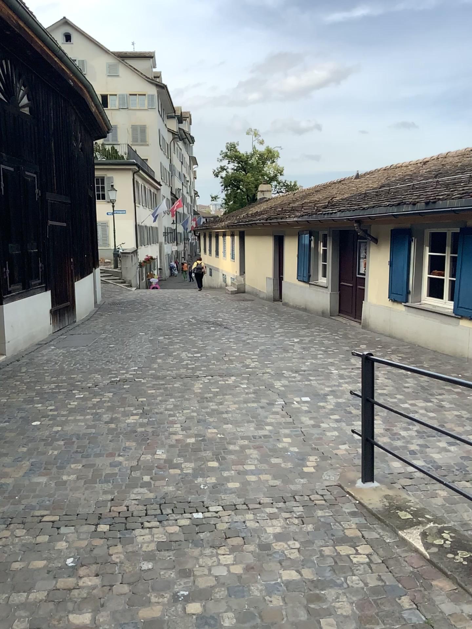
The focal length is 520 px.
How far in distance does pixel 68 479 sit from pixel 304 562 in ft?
6.40

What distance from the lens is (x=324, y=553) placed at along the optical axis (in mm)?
2938

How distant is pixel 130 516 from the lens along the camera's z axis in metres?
3.38

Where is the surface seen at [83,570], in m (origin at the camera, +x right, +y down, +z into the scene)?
(-0.80, 1.39, 2.77)

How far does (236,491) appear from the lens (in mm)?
3770

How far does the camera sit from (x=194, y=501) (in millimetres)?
3605

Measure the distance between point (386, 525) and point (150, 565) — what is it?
4.80 feet

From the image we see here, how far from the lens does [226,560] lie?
286 cm

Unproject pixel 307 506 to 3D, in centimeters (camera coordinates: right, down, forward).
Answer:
(49, 135, 355)

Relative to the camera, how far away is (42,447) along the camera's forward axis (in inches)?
178

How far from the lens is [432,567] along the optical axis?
9.14 feet

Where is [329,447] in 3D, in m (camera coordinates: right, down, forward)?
(0.85, 1.25, 4.70)

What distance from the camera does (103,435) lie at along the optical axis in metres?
4.79

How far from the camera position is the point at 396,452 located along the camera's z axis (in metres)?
4.56
